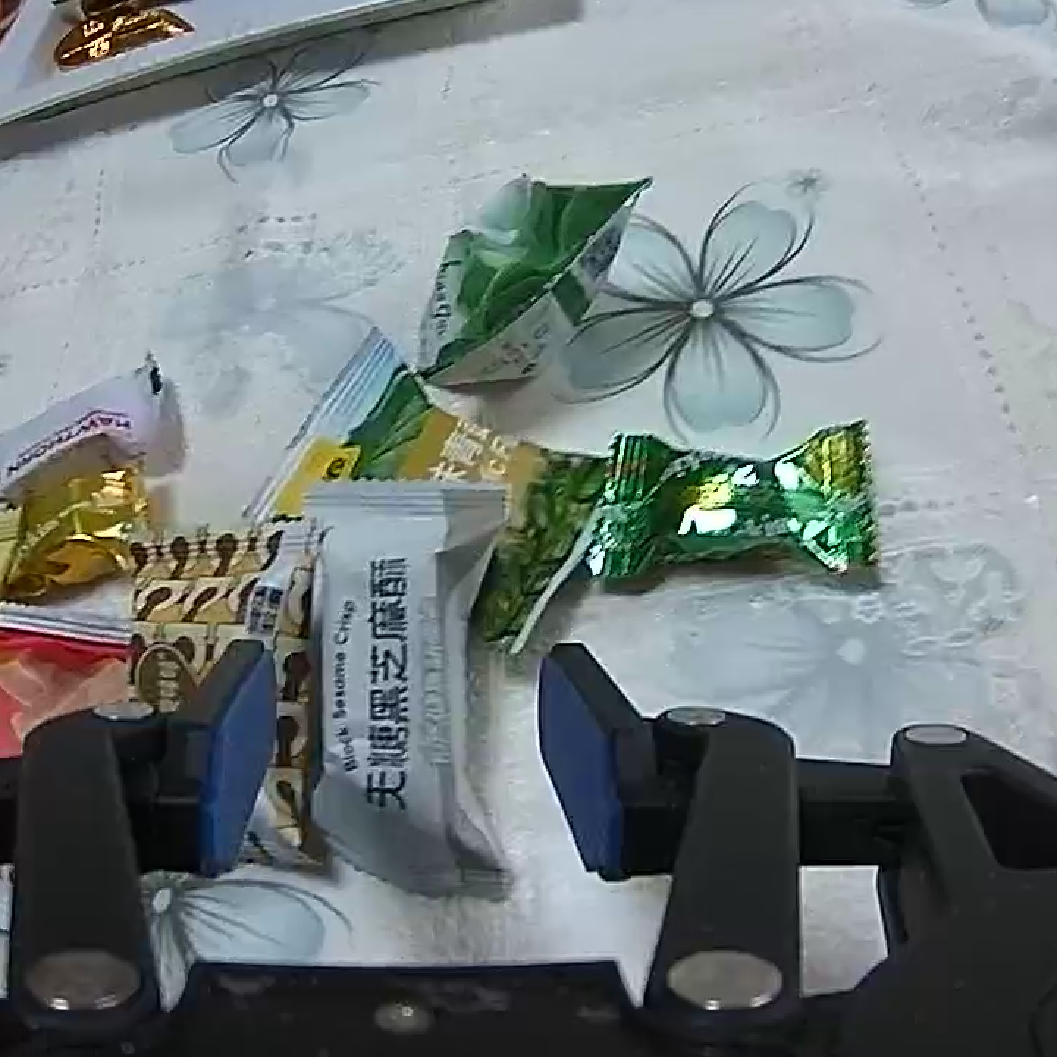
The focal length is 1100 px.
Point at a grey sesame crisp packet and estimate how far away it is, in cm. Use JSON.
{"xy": [408, 686], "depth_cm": 19.4}
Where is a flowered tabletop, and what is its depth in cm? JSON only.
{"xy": [1044, 257], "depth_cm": 23.6}
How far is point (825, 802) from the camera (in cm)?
8.7
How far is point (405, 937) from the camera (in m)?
0.191
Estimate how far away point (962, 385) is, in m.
0.224
